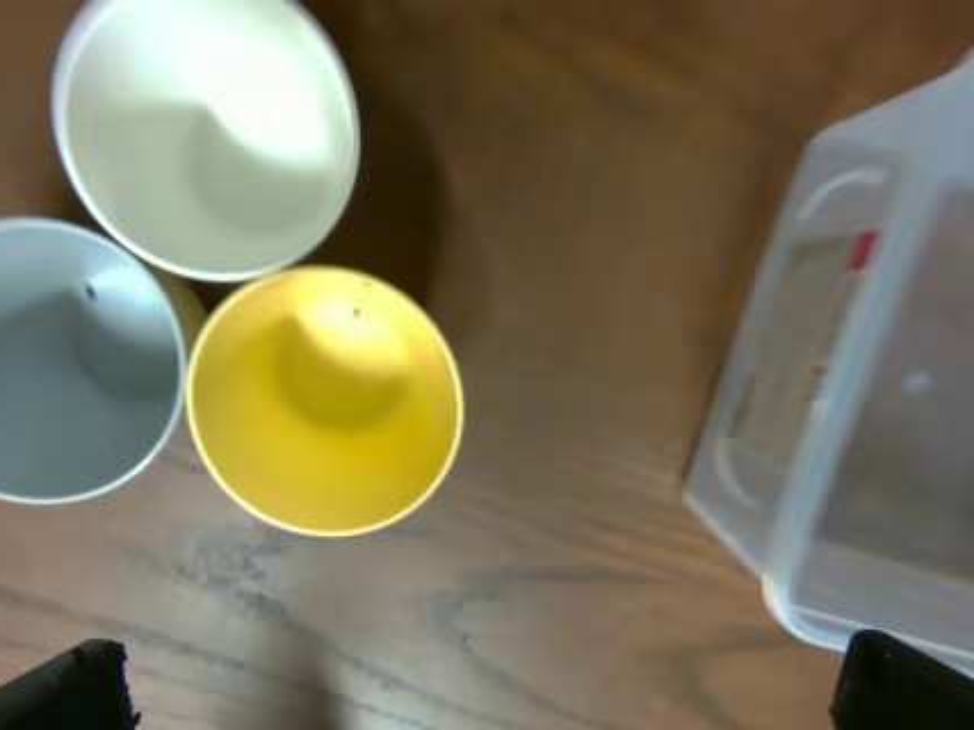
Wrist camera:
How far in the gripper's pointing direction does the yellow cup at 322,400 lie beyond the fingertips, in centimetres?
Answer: About 18.5 cm
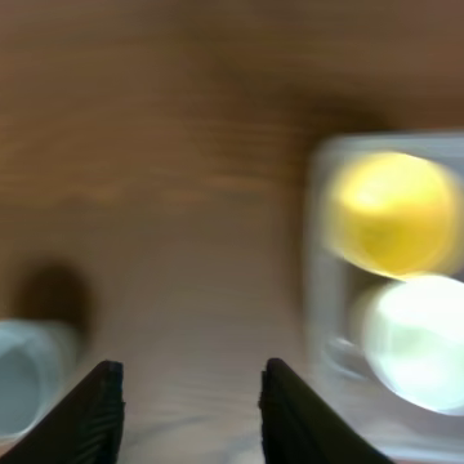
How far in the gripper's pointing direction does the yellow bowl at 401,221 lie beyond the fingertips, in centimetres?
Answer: About 18.8 cm
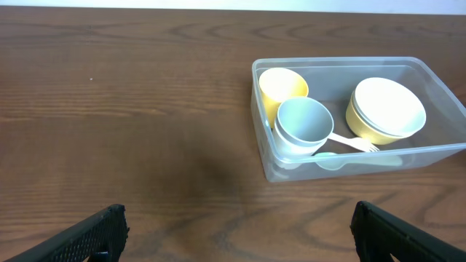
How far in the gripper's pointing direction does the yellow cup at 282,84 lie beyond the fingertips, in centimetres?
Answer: About 32.2 cm
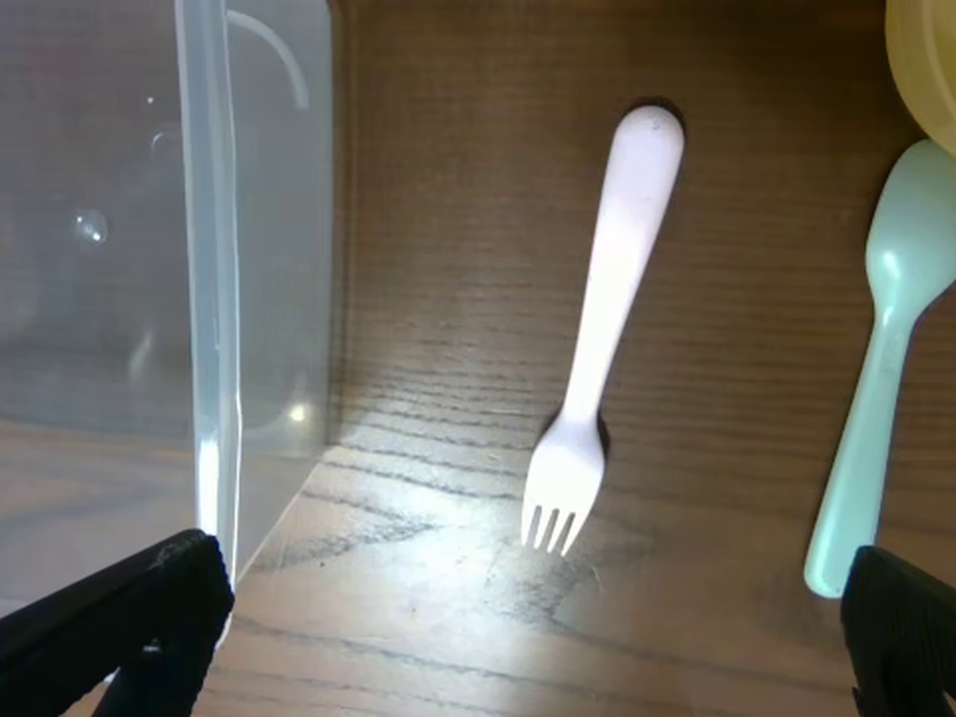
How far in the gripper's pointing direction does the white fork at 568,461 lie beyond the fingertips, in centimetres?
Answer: About 11.7 cm
